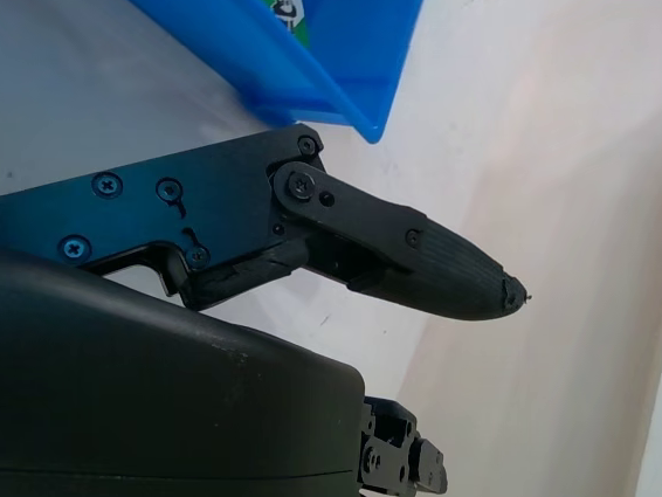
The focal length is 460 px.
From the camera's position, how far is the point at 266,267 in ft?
0.28

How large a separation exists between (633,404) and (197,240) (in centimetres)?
70.2

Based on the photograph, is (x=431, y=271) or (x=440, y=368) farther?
(x=440, y=368)

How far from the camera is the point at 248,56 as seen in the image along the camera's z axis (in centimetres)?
20.7

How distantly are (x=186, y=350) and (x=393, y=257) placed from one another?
4.7cm

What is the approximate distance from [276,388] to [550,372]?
69.5cm

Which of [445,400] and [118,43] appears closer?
[118,43]

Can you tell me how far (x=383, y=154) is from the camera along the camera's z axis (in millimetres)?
399

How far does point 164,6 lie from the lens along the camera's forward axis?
0.645 ft

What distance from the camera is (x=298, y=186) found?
3.40 inches

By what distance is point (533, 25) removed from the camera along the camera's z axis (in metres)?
0.60

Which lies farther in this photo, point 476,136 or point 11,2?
point 476,136

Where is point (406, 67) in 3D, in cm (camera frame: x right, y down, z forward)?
(6.5, -15.7, 39.8)

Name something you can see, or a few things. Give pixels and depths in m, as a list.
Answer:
- tray [347,101]: 0.216 m

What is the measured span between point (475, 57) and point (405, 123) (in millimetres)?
151

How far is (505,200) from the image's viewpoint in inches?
31.27

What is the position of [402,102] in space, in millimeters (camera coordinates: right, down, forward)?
(64, -129, 407)

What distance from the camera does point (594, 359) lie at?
64.0cm
